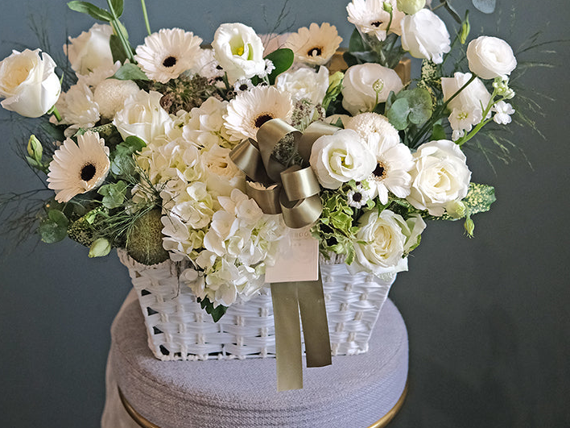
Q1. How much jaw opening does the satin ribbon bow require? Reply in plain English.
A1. Close to 10.9cm.

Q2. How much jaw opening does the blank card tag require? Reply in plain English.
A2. Close to 5.0cm.

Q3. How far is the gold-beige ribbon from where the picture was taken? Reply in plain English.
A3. Approximately 111.2cm.

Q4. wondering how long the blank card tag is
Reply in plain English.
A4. I'd put the blank card tag at 7.4cm.

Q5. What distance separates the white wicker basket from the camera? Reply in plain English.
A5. Maybe 125.5cm.

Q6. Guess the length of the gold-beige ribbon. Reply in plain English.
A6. I'd say 28.2cm.

